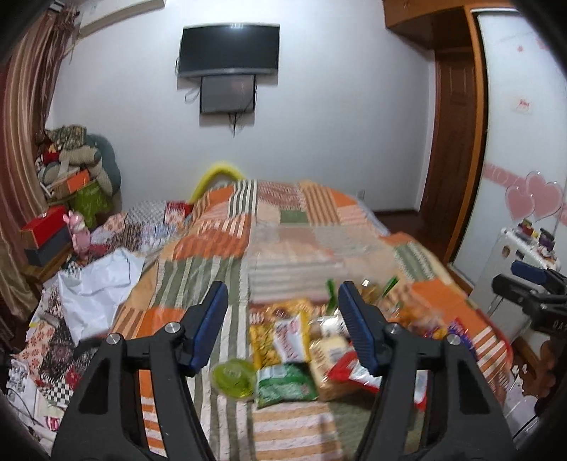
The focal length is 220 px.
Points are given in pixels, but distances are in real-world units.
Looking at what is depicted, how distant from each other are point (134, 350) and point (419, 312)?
0.327 meters

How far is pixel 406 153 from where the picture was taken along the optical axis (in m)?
1.921

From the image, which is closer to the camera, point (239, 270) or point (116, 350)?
point (116, 350)

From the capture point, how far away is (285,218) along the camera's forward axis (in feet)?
2.512

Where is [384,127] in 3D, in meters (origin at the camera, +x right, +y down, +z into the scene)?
(0.943, -0.960, 1.741)

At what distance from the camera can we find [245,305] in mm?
349

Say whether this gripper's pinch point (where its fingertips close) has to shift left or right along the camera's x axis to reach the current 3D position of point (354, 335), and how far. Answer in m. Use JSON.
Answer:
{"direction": "right", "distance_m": 0.031}

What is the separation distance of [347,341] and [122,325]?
1.271 ft

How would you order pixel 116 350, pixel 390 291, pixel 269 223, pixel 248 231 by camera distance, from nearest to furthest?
pixel 116 350, pixel 390 291, pixel 248 231, pixel 269 223

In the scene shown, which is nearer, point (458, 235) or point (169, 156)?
point (458, 235)

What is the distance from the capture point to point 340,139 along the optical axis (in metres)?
1.713

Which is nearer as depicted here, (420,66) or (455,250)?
(455,250)

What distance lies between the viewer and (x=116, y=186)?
1285 mm

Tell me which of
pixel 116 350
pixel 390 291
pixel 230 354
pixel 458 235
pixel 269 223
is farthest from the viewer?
pixel 458 235

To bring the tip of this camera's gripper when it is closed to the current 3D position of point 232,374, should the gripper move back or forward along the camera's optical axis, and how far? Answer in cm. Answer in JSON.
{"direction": "forward", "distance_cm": 6.0}

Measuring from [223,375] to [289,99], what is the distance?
172.5 centimetres

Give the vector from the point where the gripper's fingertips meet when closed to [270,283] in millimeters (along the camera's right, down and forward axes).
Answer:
(-25, 66, 267)

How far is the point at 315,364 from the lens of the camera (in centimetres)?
20.8

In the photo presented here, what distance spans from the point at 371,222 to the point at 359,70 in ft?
5.011

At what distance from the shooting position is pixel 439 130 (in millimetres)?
1675

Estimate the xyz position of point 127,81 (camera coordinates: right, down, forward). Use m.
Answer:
(-1.212, -1.138, 1.044)

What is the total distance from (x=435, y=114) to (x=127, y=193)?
3061 millimetres

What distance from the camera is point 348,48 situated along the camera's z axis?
1.327 m

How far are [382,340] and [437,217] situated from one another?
2.431 m

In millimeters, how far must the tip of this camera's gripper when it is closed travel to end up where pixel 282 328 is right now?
148

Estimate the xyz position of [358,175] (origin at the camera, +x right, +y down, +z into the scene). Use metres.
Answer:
(0.689, -0.500, 1.914)

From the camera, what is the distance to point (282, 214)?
0.778 meters
